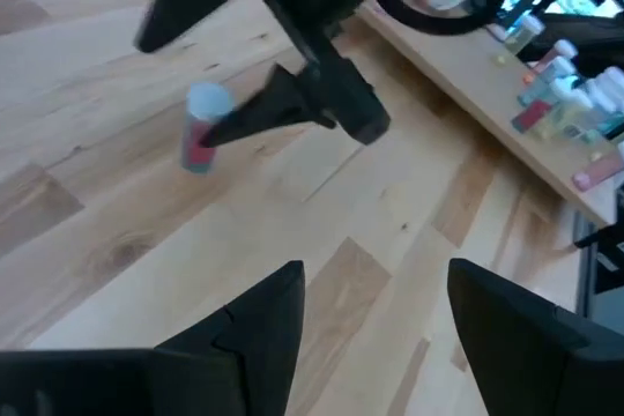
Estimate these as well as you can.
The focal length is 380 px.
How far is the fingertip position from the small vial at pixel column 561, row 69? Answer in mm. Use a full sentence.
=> Distance from the claw tips to the small vial at pixel column 561, row 69 is estimated at 429 mm.
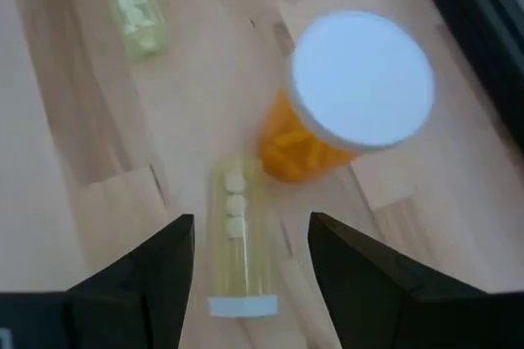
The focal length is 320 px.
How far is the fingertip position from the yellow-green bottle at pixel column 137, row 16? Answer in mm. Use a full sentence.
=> Distance from the claw tips to the yellow-green bottle at pixel column 137, row 16 is estimated at 126 mm.
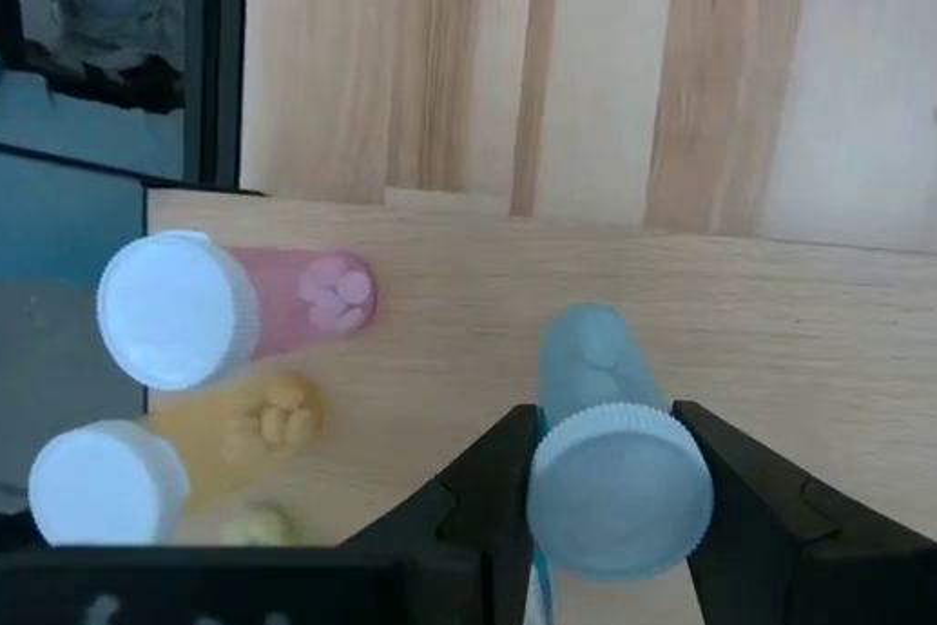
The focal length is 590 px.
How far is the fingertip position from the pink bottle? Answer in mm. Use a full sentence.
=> Distance from the claw tips to the pink bottle is estimated at 71 mm.
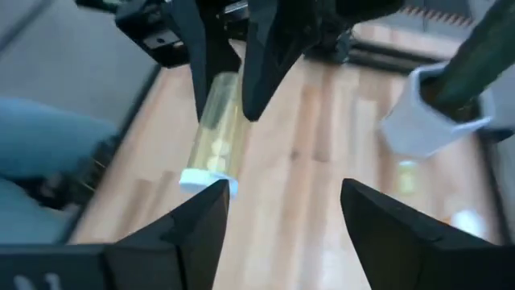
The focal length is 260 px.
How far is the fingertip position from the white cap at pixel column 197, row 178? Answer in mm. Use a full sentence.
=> Distance from the claw tips to the white cap at pixel column 197, row 178 is estimated at 39 mm.
